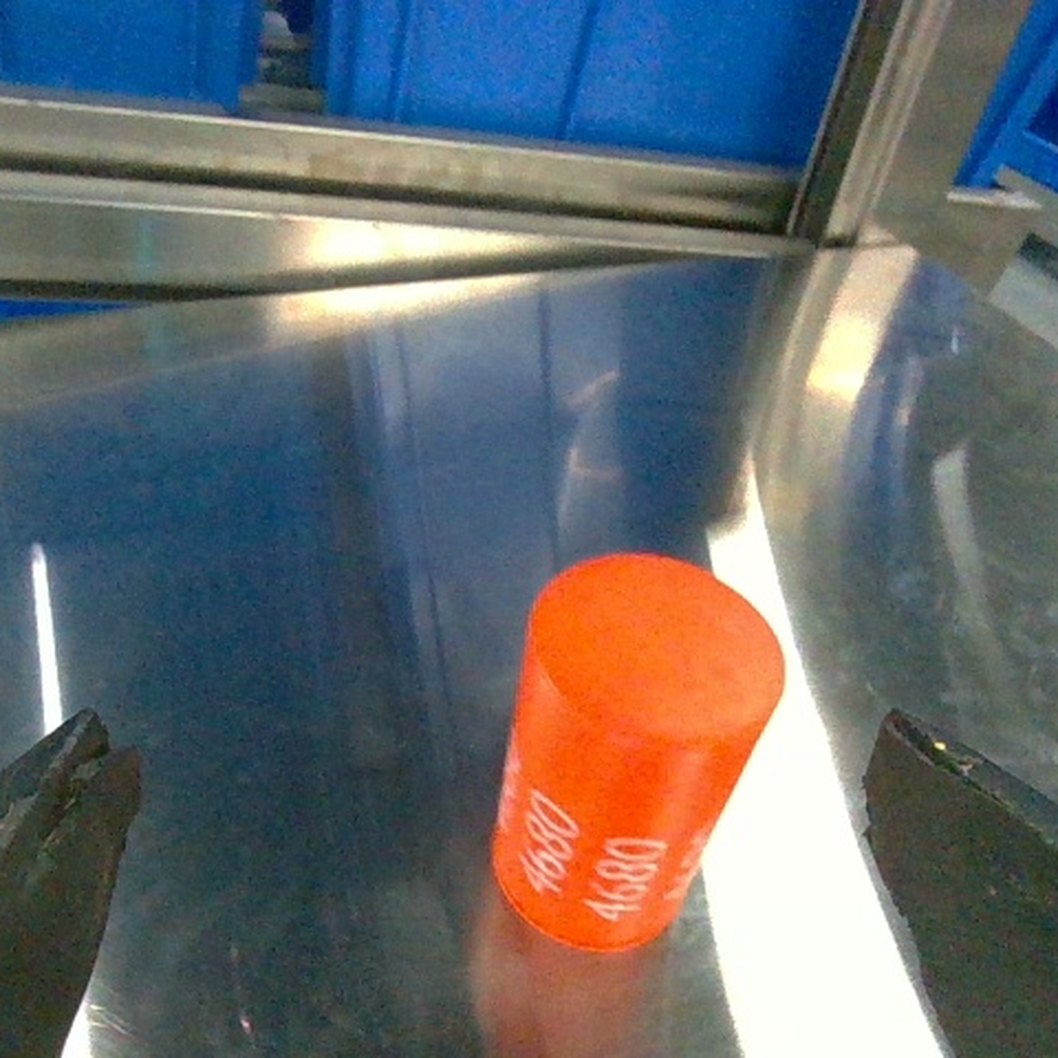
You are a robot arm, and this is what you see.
<question>What does the capacitor measure across?</question>
<answer>roughly 4.4 centimeters</answer>
<question>Camera distance of the capacitor?</question>
<answer>roughly 15.5 centimeters</answer>
